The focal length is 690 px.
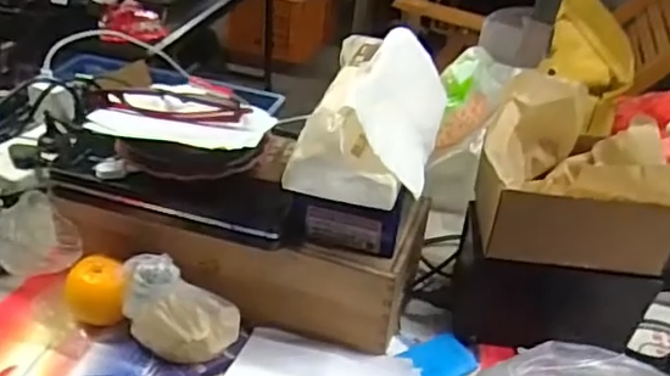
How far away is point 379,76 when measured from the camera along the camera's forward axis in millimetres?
554

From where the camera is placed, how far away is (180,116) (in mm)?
590

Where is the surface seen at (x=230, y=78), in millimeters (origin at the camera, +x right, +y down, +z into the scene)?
(-395, -416, 2615)

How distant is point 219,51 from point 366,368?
226.5cm

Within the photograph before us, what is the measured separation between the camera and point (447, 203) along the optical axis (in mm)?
797

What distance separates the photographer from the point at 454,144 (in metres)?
0.808

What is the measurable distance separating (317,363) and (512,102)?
0.280m

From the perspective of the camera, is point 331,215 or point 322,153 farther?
point 331,215

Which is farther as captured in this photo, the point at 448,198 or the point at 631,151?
the point at 448,198

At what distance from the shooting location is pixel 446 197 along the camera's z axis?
31.34 inches

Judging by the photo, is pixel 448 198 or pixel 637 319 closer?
pixel 637 319

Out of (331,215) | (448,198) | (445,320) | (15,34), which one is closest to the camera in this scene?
(331,215)

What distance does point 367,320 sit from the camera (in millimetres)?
590

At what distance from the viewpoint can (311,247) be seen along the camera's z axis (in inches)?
22.72

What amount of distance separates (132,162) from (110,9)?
3.735ft

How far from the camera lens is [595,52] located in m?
0.831

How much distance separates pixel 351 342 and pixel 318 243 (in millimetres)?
95

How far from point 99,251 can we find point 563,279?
41.9cm

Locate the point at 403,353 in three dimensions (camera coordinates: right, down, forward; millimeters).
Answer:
(62, 149, 618)

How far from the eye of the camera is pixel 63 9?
61.31 inches

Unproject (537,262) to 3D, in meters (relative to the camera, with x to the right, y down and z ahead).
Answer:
(0.172, 0.063, 0.583)

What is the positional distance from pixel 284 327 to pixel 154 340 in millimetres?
119

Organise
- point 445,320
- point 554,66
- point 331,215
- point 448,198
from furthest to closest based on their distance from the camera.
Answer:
1. point 554,66
2. point 448,198
3. point 445,320
4. point 331,215
